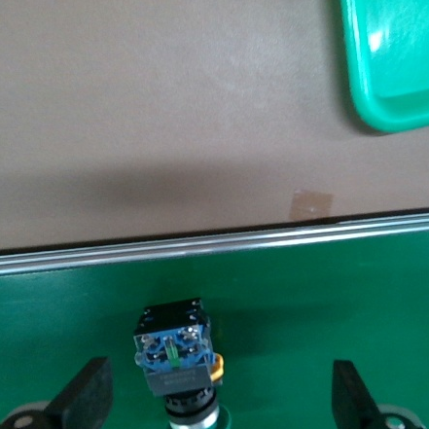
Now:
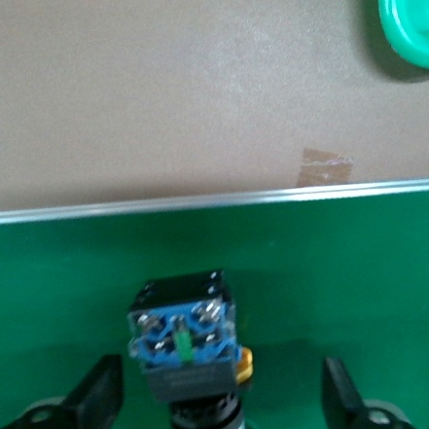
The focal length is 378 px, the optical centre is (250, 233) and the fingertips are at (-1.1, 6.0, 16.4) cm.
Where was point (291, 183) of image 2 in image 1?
[284, 215]
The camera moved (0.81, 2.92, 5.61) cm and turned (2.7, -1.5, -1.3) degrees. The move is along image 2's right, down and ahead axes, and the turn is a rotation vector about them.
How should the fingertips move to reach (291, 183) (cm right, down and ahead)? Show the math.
Match in image 1: (284, 215)
Lens distortion: small
Corrected for the turn = (284, 215) rotated by (-2.7, 1.5, 1.3) degrees = (294, 234)
Disparity in y = 234 - 183 = 51 px
Pixels from centre = 234 - 233 = 1 px
Depth = (focal length * move down - pixels from centre * move ahead) / disparity = (378 * 2.92 - 1 * 5.61) / 51 = (1103.76 - 5.61) / 51 = 1098.15 / 51 = 21.5 cm
Right of the camera = (x - centre x) * depth / focal length = (291 - 250) * 21.5 / 378 = 2.3 cm
Down from the camera = (y - centre y) * depth / focal length = (183 - 233) * 21.5 / 378 = -2.8 cm
From the fingertips = (right, down, depth) - fingertips = (2.3, -2.8, 21.5) - (-1.1, 6.0, 16.4) = (3.4, -8.8, 5.1) cm
Is that point where the fingertips would close? no
